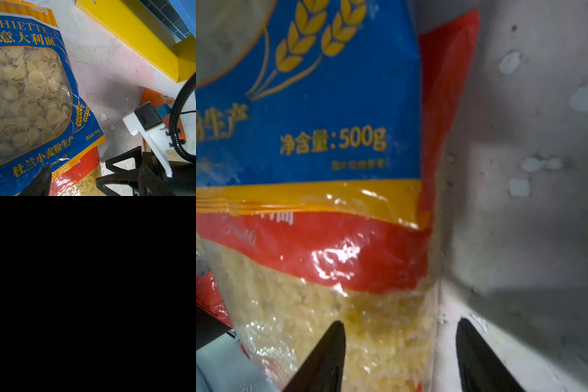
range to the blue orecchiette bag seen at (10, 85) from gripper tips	13.6 cm
